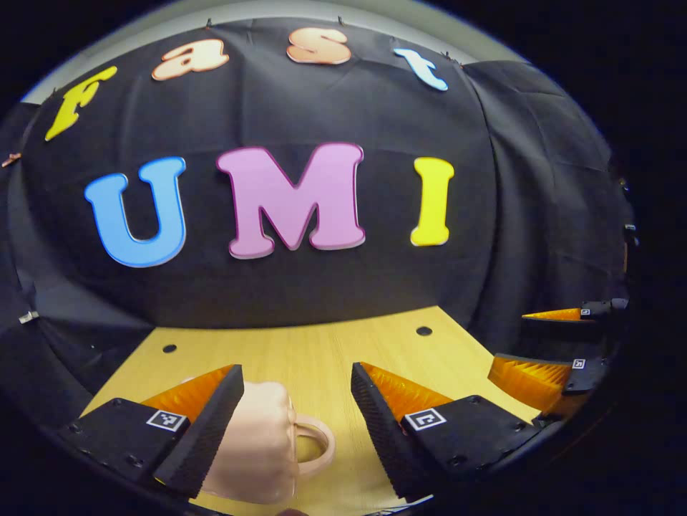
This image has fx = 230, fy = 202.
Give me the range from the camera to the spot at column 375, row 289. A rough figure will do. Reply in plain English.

The distance between the lens and the spot at column 375, row 289 is 26 inches.

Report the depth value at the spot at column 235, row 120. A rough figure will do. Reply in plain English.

In camera coordinates, the spot at column 235, row 120 has a depth of 16 inches.

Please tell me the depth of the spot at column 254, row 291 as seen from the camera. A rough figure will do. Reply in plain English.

The image puts the spot at column 254, row 291 at a depth of 23 inches.

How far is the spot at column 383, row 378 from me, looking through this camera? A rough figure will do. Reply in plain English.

In this image, the depth of the spot at column 383, row 378 is roughly 4 inches.

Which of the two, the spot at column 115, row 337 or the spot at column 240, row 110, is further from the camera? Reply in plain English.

Of the spot at column 115, row 337 and the spot at column 240, row 110, the more remote from the camera is the spot at column 115, row 337.

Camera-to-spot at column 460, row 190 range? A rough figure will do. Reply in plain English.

The spot at column 460, row 190 has a depth from the camera of 24 inches.

